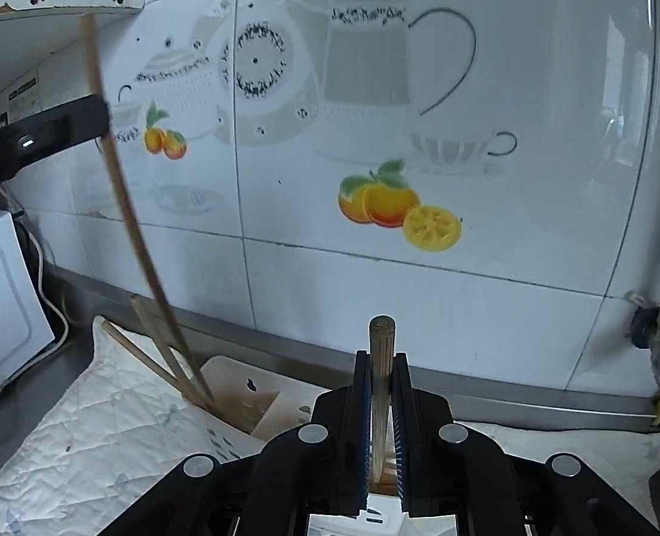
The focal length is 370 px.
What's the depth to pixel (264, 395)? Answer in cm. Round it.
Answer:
30
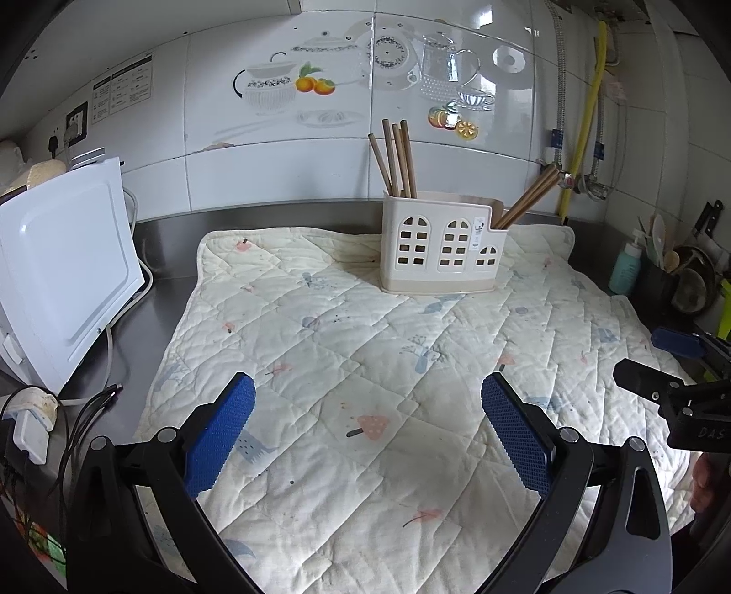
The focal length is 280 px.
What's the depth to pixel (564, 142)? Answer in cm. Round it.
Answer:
44
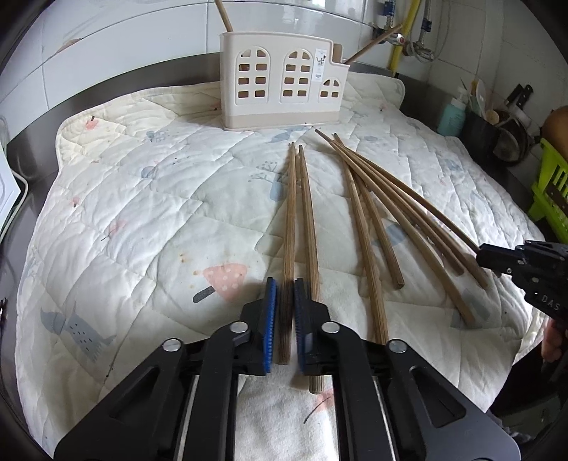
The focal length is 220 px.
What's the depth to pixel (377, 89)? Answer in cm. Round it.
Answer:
42
